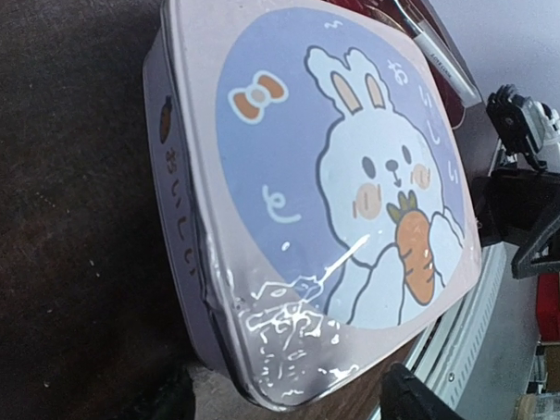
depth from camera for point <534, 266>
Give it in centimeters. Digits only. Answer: 16.4
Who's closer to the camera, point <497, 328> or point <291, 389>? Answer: point <291, 389>
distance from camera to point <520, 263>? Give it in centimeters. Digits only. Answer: 16.0
